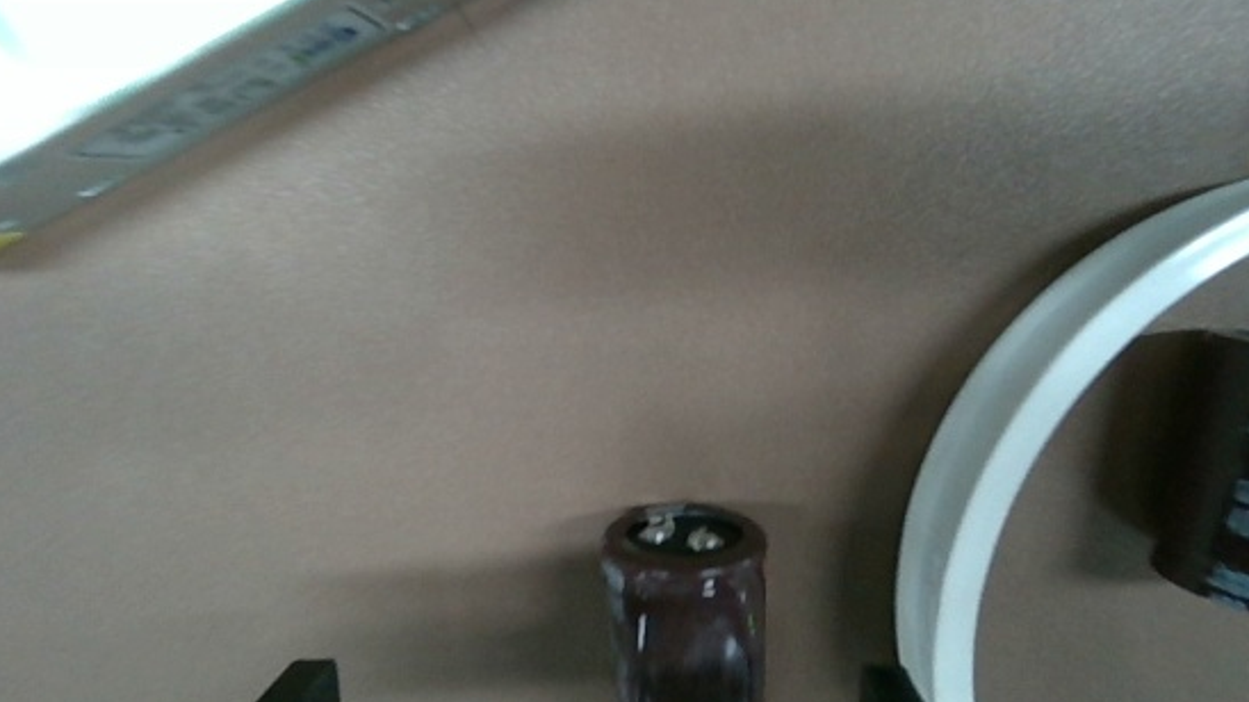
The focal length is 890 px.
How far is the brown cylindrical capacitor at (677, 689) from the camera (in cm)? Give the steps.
Actual span ≈ 2.6 cm
Endpoints: (616, 689), (764, 689)
Apparent span = 764 − 616 = 148 px
Distance from the camera = focal length × actual span ÷ apparent span = 890 × 2.6 ÷ 148 = 15.6 cm
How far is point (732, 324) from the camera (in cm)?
16.5
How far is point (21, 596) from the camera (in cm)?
17.4
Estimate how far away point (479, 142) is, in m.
0.157
